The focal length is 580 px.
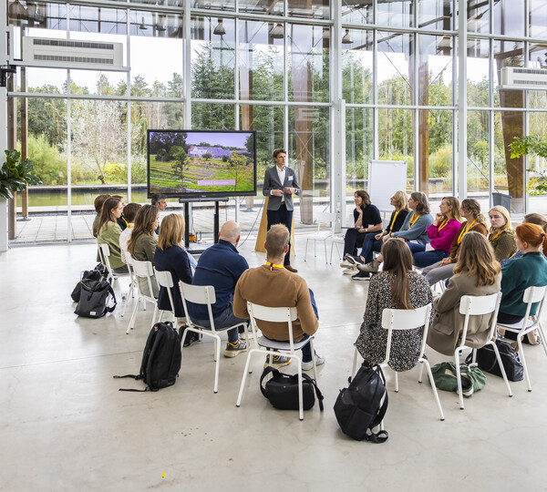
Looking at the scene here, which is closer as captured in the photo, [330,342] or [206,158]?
[330,342]

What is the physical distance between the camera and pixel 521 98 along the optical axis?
14.3m

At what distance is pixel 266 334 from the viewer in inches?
154

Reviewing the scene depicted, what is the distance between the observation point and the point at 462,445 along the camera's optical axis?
3250 millimetres

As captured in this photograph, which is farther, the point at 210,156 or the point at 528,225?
the point at 210,156

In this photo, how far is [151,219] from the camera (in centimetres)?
569

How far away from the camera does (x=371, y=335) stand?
12.2ft

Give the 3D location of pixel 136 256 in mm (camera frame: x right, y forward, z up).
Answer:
(-1355, 5688, -104)

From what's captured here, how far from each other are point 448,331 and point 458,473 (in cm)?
126

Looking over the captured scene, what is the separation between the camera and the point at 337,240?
9523 millimetres

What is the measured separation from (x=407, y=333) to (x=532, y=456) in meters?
0.98

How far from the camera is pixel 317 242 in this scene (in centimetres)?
1239

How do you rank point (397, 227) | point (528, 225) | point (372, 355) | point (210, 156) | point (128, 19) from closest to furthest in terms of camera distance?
1. point (372, 355)
2. point (528, 225)
3. point (397, 227)
4. point (210, 156)
5. point (128, 19)

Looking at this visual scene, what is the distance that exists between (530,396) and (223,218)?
9.19 m

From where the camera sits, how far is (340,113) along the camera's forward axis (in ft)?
41.4

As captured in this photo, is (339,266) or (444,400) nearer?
(444,400)

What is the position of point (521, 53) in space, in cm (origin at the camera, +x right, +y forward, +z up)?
(619, 1436, 481)

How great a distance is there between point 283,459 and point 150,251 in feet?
9.87

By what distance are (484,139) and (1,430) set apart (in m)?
13.1

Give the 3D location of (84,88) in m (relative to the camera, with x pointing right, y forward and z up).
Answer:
(-3.85, 11.71, 3.20)

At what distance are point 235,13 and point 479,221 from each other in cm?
840

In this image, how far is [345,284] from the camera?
25.7 ft

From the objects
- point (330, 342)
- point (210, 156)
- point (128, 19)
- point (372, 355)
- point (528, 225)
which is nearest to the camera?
point (372, 355)
